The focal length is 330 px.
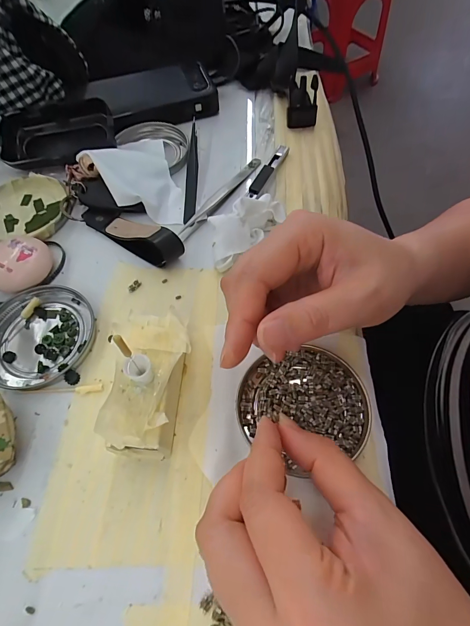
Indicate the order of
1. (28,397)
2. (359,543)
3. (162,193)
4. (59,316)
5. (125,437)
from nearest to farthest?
(359,543), (125,437), (28,397), (59,316), (162,193)

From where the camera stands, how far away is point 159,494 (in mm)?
191

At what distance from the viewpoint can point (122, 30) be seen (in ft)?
1.300

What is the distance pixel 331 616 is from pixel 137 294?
0.708 feet

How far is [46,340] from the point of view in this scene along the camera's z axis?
0.238m

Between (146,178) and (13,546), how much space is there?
0.281 metres

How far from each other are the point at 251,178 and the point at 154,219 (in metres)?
0.103

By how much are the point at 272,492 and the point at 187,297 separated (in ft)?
0.525

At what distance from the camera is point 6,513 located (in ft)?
0.619

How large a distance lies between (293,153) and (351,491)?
29.0 centimetres

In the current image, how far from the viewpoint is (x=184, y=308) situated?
249 millimetres

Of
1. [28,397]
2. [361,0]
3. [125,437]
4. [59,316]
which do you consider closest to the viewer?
[125,437]

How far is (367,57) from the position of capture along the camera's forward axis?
178.0cm

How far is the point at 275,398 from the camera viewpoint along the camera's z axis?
209 millimetres

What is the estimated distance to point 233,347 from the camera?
0.493 ft

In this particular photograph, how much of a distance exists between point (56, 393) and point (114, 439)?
0.260 feet

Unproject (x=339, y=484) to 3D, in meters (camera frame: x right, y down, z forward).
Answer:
(0.044, 0.073, 0.141)

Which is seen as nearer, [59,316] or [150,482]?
[150,482]

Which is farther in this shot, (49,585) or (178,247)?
(178,247)

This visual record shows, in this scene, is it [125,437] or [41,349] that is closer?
[125,437]

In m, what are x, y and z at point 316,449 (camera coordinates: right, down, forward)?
(0.037, 0.062, 0.150)

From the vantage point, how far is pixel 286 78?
14.69 inches

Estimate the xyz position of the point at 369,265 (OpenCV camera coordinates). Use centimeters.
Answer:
(6.7, -2.3, 16.3)
